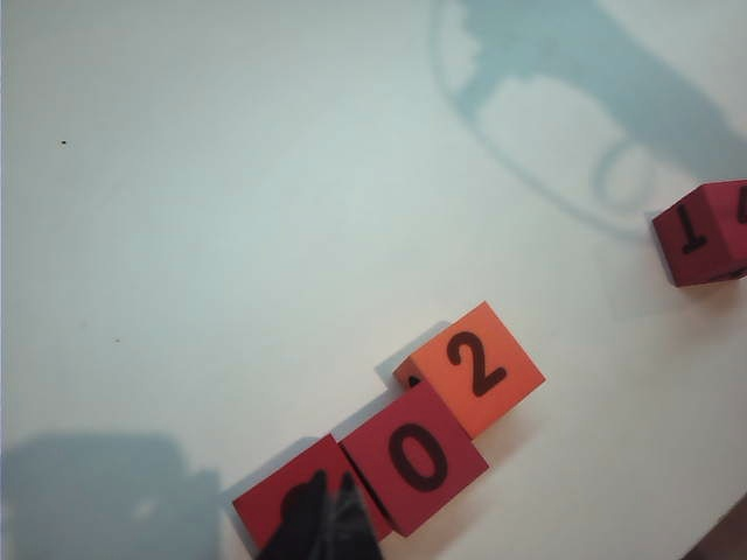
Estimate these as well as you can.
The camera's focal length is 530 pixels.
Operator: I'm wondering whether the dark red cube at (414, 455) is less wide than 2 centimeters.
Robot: No.
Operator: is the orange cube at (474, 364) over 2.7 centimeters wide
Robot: Yes.
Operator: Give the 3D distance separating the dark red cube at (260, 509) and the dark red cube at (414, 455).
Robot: About 7.1 centimeters.
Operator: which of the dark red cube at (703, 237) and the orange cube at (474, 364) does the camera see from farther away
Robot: The dark red cube.
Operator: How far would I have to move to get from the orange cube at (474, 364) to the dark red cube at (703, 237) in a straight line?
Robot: About 17.7 centimeters.
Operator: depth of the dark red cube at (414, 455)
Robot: About 24.3 centimeters.
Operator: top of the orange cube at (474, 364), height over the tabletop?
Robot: About 5.1 centimeters.
